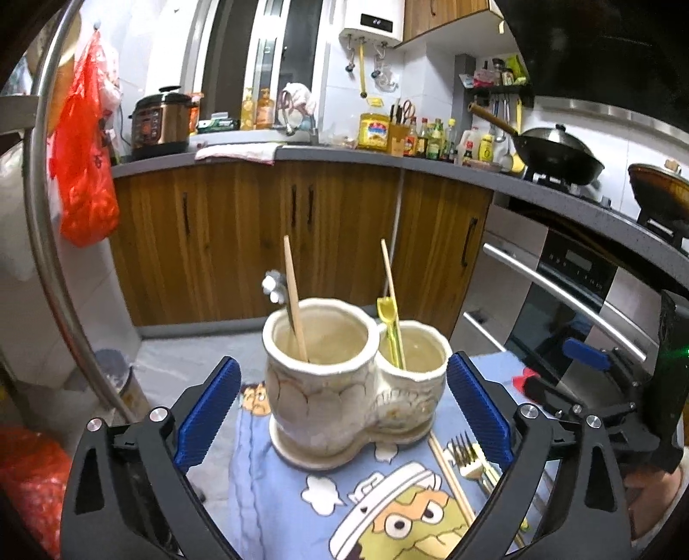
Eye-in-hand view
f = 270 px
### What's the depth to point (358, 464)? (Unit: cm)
approx. 23.3 cm

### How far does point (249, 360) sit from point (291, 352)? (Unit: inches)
approx. 36.4 in

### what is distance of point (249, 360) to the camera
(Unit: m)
approx. 1.019 m

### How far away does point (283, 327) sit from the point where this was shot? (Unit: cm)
approx. 20.2 cm

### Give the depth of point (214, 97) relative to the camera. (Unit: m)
approx. 1.125 m

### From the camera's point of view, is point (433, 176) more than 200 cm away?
no

